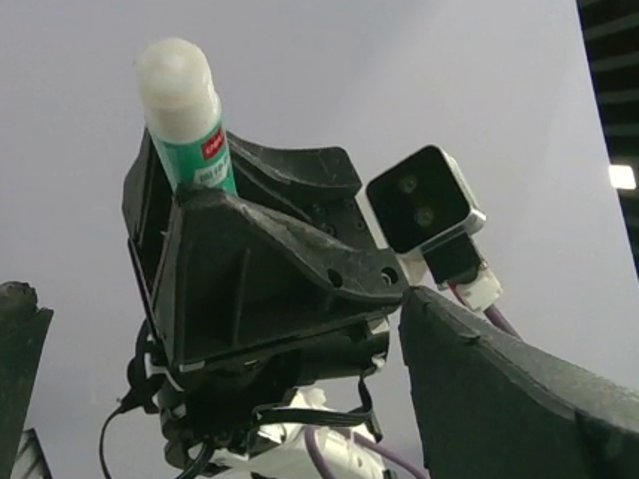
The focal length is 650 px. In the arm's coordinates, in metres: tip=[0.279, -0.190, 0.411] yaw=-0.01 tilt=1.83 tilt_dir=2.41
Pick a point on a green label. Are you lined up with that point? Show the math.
Green label: at (196, 161)
Spot straight below the gripper: left of the picture
Offset right in the picture: about -0.033 m, after correcting for the viewing angle (in raw pixels, the point is right of the landing spot)
Offset up in the picture: about 0.020 m
Picture right, in the arm's axes = (cos(yaw), sin(yaw)) = (cos(-0.01), sin(-0.01)) = (1.000, -0.010)
Picture up, in the arm's axes = (-sin(yaw), cos(yaw)) = (0.010, 1.000)
Move = offset right * picture right + offset up * picture up = -0.033 * (1.000, -0.010) + 0.020 * (0.010, 1.000) = (-0.033, 0.020) m
Target = tip + move = (0.279, -0.190) + (-0.033, 0.020) = (0.246, -0.170) m
Length of the move = sqrt((-0.033)^2 + 0.020^2) = 0.039 m
Lined up (within 0.02 m)? 0.039 >= 0.02, so no
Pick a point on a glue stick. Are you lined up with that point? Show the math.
Glue stick: at (174, 72)
Spot straight below the gripper: left of the picture
Offset right in the picture: about -0.052 m, after correcting for the viewing angle (in raw pixels, the point is right of the landing spot)
Offset up in the picture: about -0.004 m
Picture right, in the arm's axes = (cos(yaw), sin(yaw)) = (cos(-0.01), sin(-0.01)) = (1.000, -0.010)
Picture up, in the arm's axes = (-sin(yaw), cos(yaw)) = (0.010, 1.000)
Move = offset right * picture right + offset up * picture up = -0.052 * (1.000, -0.010) + (-0.004) * (0.010, 1.000) = (-0.052, -0.003) m
Target = tip + move = (0.279, -0.190) + (-0.052, -0.003) = (0.227, -0.193) m
Length of the move = sqrt((-0.052)^2 + (-0.003)^2) = 0.052 m
Lined up (within 0.02 m)? 0.052 >= 0.02, so no
